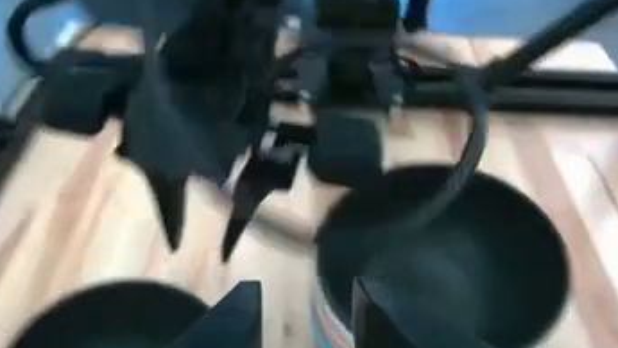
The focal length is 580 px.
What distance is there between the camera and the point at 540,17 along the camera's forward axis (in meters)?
2.945

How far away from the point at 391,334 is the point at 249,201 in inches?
9.84

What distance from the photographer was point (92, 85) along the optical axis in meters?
0.308

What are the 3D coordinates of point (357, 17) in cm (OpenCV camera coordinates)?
(4.5, -15.3, 58.4)

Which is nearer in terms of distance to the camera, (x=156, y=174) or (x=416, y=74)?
(x=156, y=174)

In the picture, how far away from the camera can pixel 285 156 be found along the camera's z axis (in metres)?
0.318

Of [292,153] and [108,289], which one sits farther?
[108,289]

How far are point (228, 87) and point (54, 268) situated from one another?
325 millimetres

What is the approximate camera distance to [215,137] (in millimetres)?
251

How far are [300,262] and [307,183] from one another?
0.109m

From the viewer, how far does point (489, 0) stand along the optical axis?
3060 mm

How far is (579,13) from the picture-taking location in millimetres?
648

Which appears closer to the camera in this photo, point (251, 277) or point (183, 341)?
point (183, 341)

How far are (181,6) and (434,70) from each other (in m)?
0.582

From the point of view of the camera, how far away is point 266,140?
31.9cm

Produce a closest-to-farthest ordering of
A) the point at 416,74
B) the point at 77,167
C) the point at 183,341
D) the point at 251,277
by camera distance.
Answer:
1. the point at 183,341
2. the point at 251,277
3. the point at 77,167
4. the point at 416,74

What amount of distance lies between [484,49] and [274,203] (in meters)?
0.430

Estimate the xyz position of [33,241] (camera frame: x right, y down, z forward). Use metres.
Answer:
(-0.257, 0.062, 0.515)

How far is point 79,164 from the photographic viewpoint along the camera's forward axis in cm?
60.3

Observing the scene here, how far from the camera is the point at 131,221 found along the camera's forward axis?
21.43 inches

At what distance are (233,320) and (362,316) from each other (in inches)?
0.95

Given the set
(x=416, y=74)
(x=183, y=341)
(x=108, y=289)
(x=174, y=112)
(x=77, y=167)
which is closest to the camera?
(x=183, y=341)

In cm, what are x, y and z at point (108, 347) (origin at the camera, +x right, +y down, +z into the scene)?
(-14.4, 12.4, 39.8)
